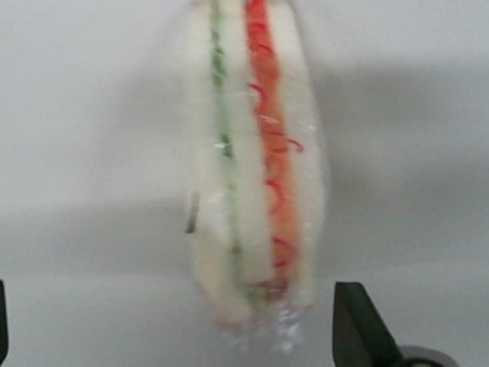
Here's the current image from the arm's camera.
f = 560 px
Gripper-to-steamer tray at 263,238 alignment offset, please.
Not in frame.
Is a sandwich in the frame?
Yes.
